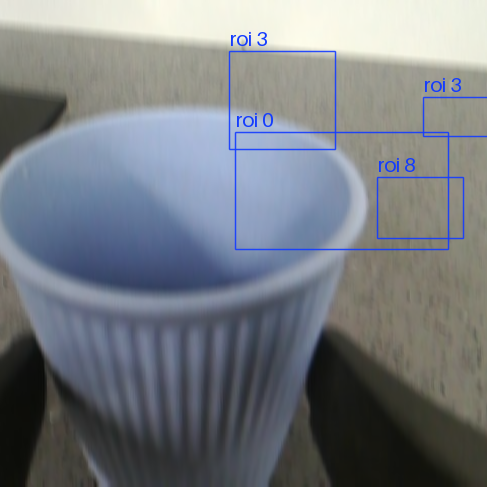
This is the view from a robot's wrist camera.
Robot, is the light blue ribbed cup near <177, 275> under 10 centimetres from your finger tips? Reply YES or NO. YES.
